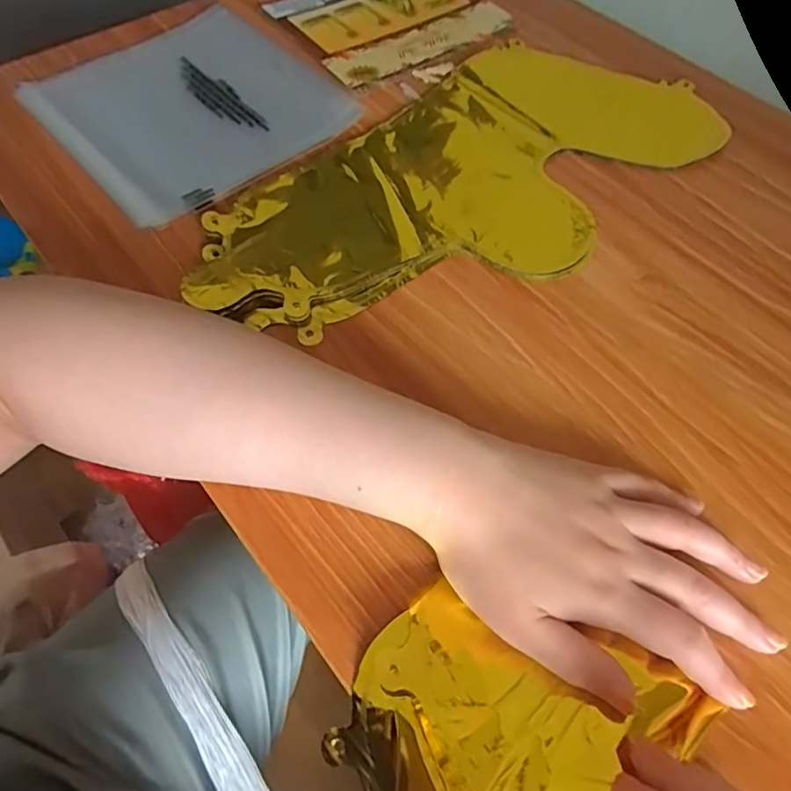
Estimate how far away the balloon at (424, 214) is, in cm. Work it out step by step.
Edge pixels: (258, 328), (682, 83)
Physical span ≈ 35.6 cm
Span in pixels = √((682 - 258)² + (328 - 83)²) = 490 px
Focal length ≈ 560 px
Depth = focal length × physical span / span in pixels = 560 × 35.6 / 490 = 40.7 cm
